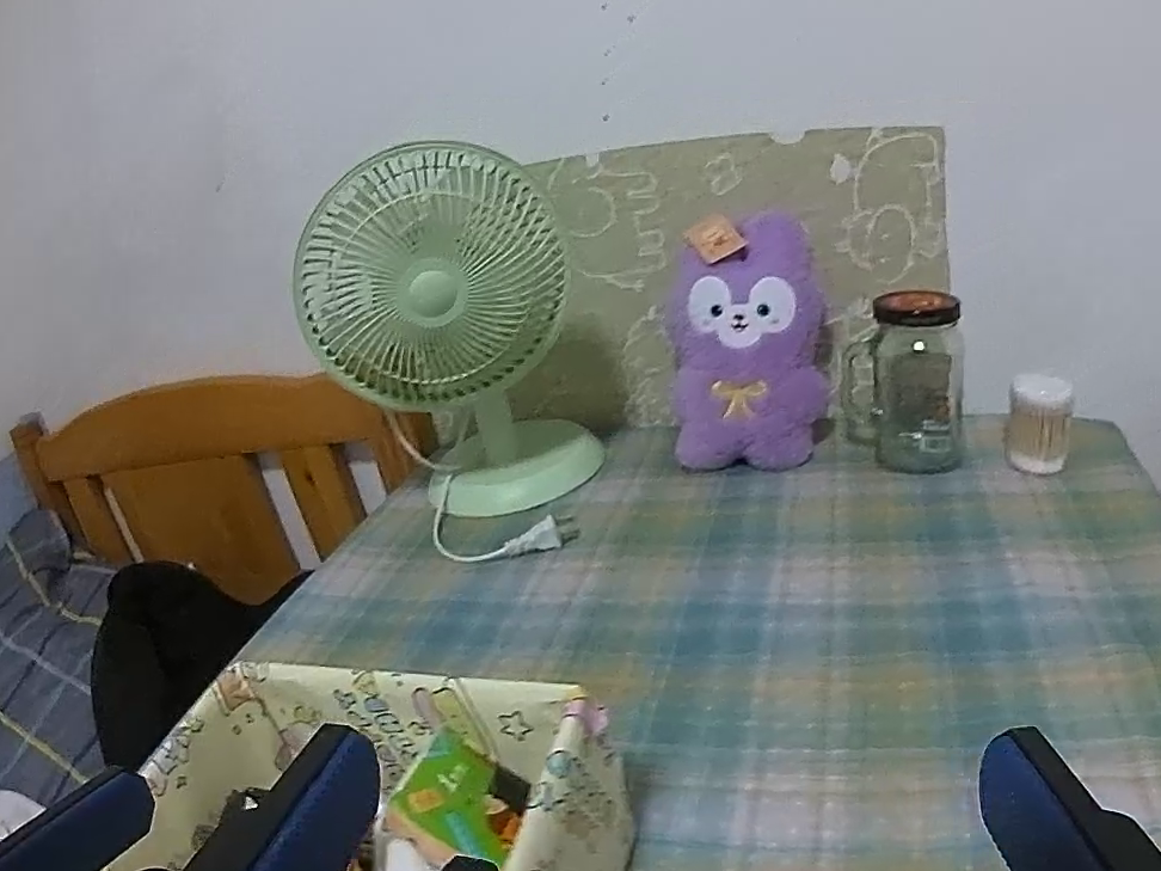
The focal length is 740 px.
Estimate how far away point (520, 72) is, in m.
0.585
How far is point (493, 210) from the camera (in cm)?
48.9
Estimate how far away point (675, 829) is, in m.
0.327
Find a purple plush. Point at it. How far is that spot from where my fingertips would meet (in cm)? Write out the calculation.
Where the fingertips would meet: pixel (683, 727), depth: about 12.9 cm
Purple plush: pixel (745, 319), depth: about 59.3 cm
Forward = object depth - fingertip depth = 59.3 - 12.9 = 46.4 cm
Right of the fingertips: about 5.5 cm
Down from the fingertips: about -20.6 cm
Total distance = sqrt(forward^2 + right^2 + down^2) = sqrt(46.4^2 + 5.5^2 + (-20.6)^2) = 51.1 cm
